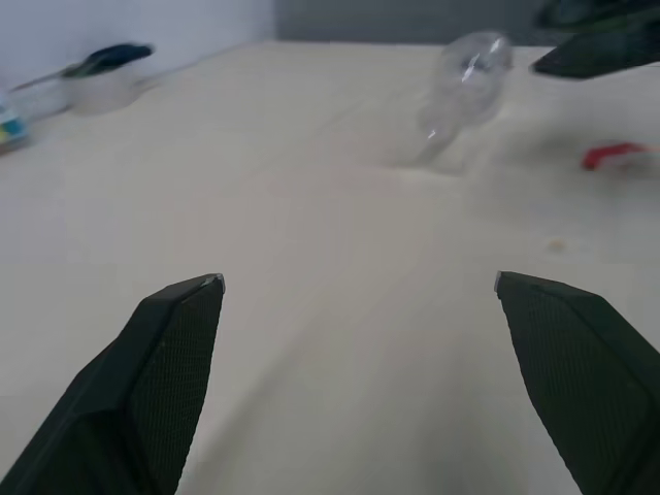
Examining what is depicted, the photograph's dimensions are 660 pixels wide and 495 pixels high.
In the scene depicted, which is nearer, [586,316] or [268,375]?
[586,316]

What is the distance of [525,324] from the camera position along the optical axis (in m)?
0.090

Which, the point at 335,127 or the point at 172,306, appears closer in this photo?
the point at 172,306

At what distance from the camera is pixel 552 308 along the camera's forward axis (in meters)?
0.080

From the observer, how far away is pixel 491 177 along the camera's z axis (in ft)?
0.984

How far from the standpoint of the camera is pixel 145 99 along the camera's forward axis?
1.757ft

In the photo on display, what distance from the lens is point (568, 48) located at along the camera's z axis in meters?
0.242

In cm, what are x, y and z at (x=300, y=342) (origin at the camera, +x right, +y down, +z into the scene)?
(-1.5, 4.4, 19.3)

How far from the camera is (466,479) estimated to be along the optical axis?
0.401ft

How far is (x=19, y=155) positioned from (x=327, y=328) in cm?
41.1

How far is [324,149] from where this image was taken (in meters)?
0.361

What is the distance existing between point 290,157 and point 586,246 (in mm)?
233

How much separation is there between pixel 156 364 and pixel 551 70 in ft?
0.920

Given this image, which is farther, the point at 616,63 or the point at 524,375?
the point at 616,63

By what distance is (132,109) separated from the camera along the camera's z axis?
19.85 inches

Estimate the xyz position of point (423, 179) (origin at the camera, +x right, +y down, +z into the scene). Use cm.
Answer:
(6.9, -5.3, 30.5)

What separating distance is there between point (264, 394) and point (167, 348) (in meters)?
0.112

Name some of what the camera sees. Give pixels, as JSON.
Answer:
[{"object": "glass", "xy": [469, 75]}]
